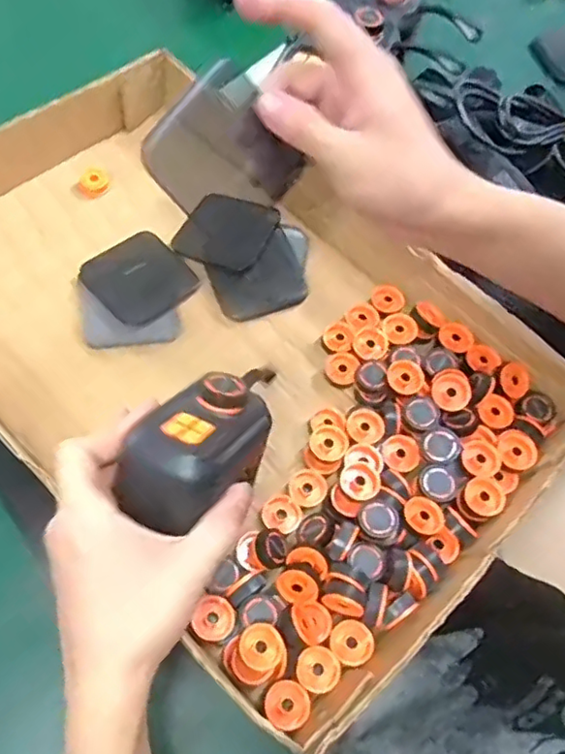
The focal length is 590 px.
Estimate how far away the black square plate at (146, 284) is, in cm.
47.0
